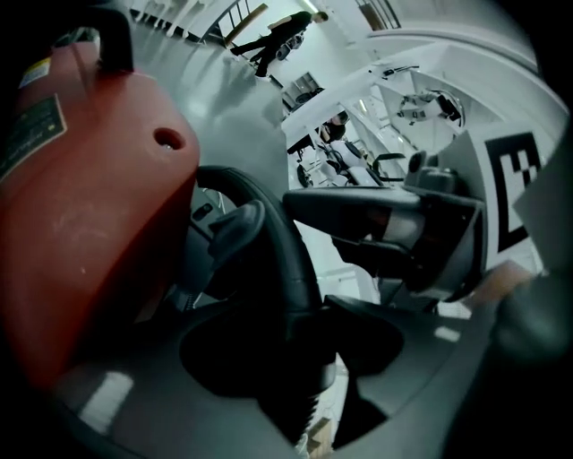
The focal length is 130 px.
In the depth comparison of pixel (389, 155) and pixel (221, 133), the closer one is pixel (389, 155).
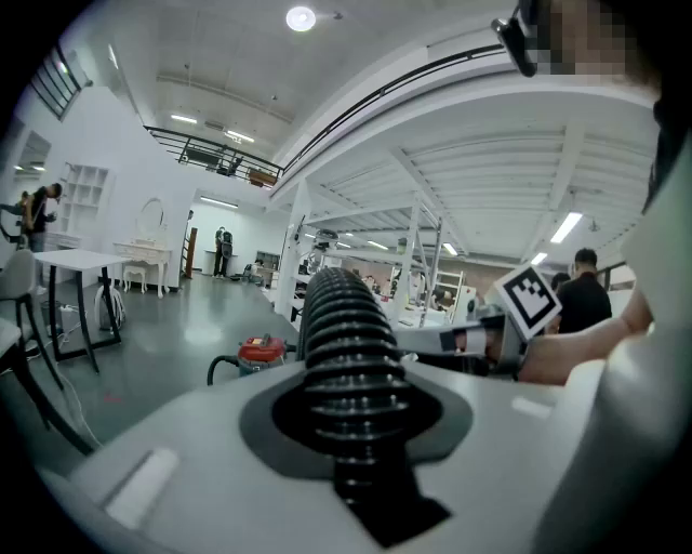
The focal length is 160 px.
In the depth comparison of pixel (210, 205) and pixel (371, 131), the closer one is pixel (371, 131).
